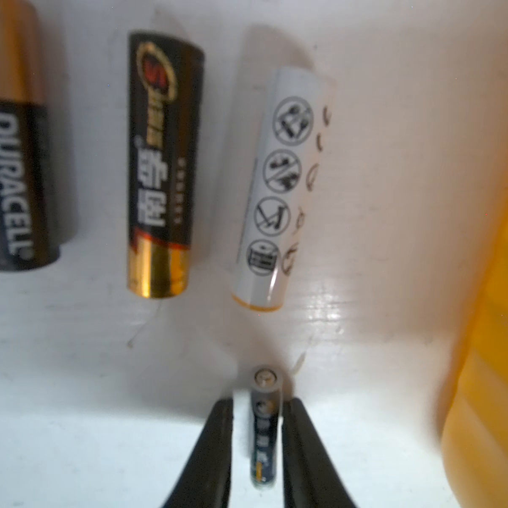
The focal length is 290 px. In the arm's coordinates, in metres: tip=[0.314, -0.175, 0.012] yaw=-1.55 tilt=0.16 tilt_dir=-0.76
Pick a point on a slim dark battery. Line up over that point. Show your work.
Slim dark battery: at (264, 440)
Spot straight below the gripper: (260, 410)
Error right in the image ≈ 0.001 m
Error up in the image ≈ -0.002 m
Image right, in the arm's axes = (cos(yaw), sin(yaw)) = (cos(-1.55), sin(-1.55)) = (0.021, -1.000)
Image up, in the arm's axes = (-sin(yaw), cos(yaw)) = (1.000, 0.021)
Move = error right × image right + error up × image up = 0.001 × (0.021, -1.000) + (-0.002) × (1.000, 0.021) = (-0.002, -0.001) m
Target = tip + move = (0.314, -0.175) + (-0.002, -0.001) = (0.312, -0.176) m
Distance to move = √((-0.002)² + (-0.001)²) = 0.002 m
Lined up to begin with (within 0.02 m)? 0.002 < 0.02, so yes
